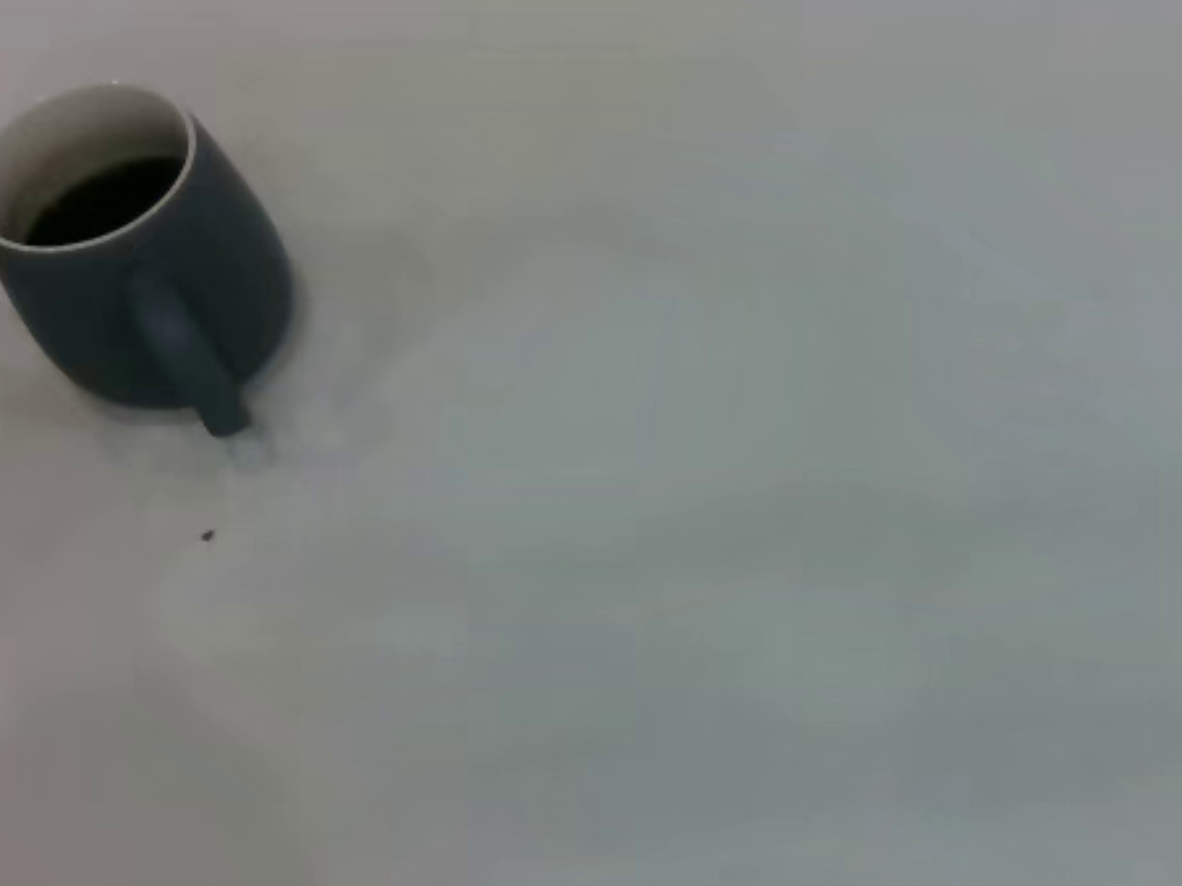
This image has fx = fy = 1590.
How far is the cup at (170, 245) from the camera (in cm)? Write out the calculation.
True size ~ 9.0 cm
Edge pixels: (35, 336), (252, 191)
Size in the image = sqrt((252 - 35)**2 + (336 - 191)**2) = 261 px
Distance = focal length * true size / size in the image = 1590 * 9.0 / 261 = 54.8 cm
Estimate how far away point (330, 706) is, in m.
0.53
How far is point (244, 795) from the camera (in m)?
0.52
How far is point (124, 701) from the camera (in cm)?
53.6
